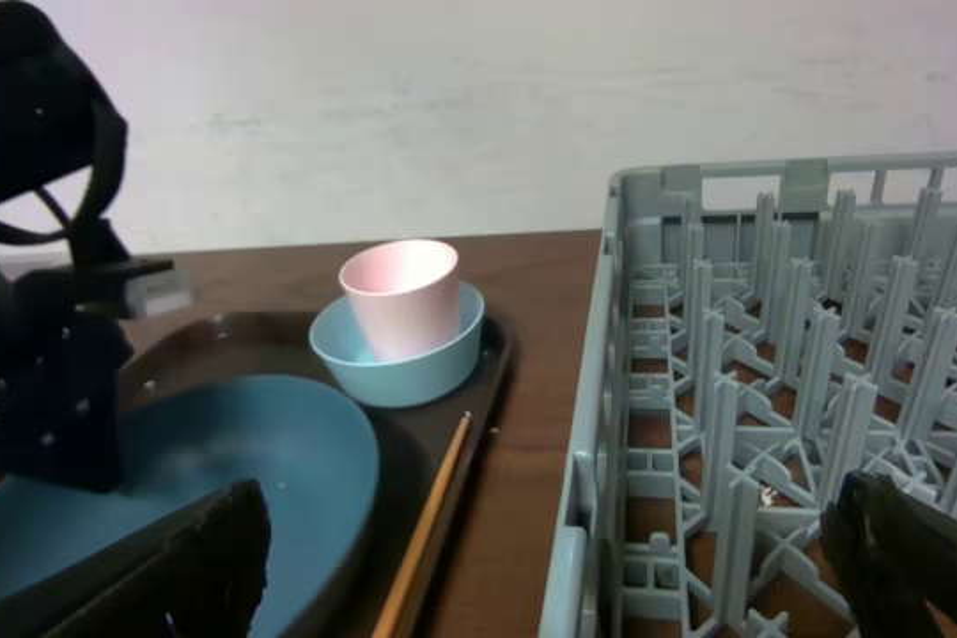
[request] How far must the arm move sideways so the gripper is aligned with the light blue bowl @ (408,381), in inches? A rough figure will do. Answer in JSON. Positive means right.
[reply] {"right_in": -3}
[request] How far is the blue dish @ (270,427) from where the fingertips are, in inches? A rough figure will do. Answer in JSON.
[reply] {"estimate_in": 11}
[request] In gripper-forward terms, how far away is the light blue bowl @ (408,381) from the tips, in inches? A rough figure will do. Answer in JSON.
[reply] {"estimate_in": 9}
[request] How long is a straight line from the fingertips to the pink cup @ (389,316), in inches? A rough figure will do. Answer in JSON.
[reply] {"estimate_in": 11}
